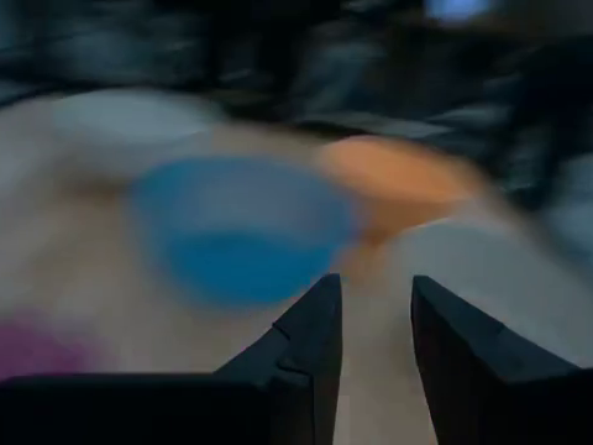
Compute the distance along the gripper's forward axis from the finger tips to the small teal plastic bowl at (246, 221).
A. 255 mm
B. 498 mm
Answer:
A.
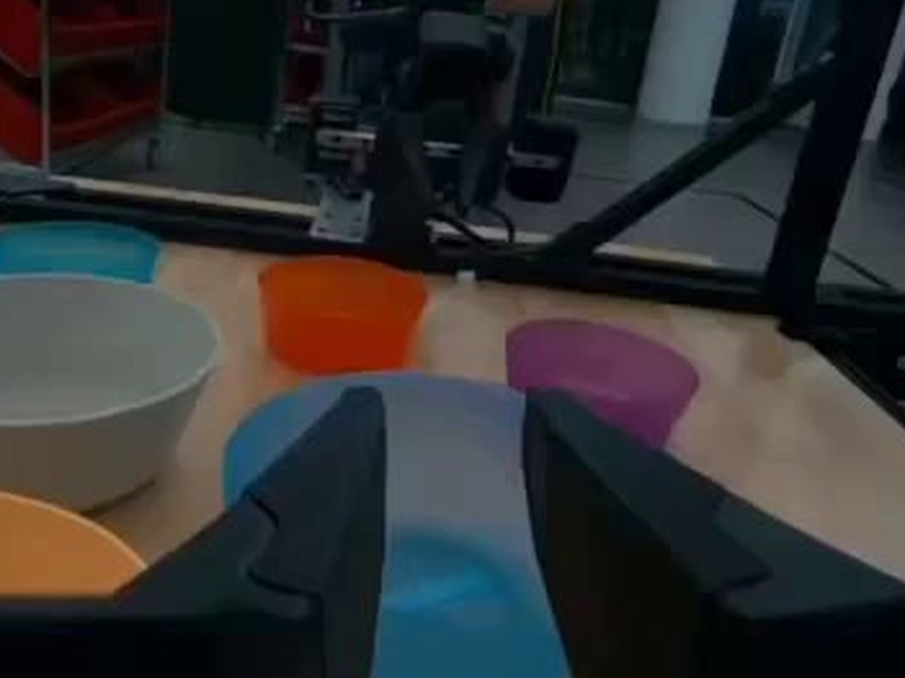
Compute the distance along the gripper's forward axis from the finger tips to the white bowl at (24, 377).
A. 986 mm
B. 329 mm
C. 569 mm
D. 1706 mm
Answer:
B.
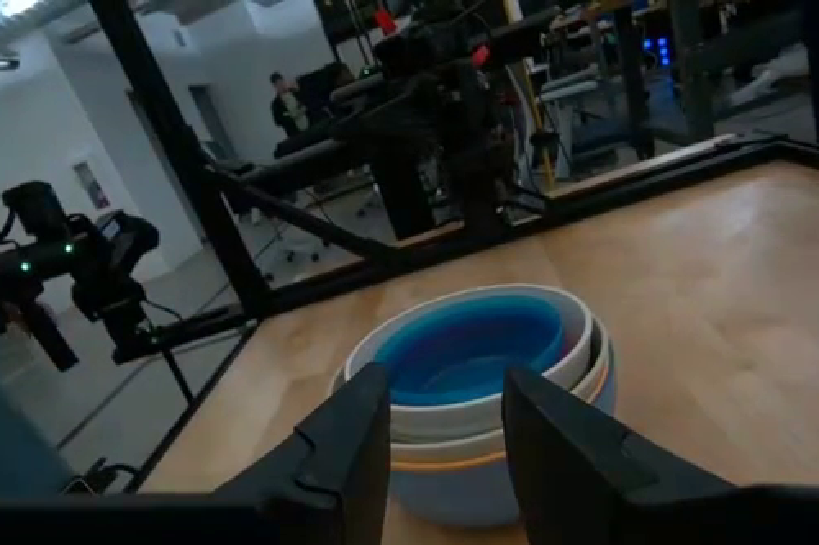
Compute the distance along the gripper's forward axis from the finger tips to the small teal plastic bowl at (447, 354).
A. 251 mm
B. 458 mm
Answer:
A.
